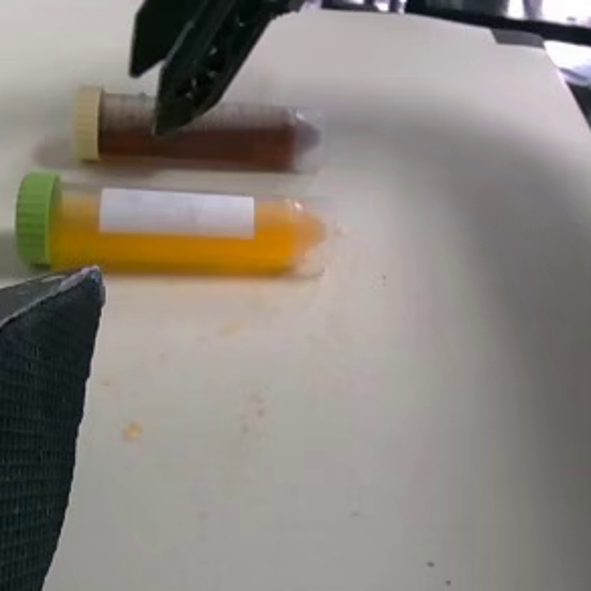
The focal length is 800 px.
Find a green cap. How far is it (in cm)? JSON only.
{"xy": [41, 187], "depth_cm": 28.3}
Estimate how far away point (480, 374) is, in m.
0.265
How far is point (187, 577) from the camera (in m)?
0.192
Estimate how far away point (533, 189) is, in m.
0.384
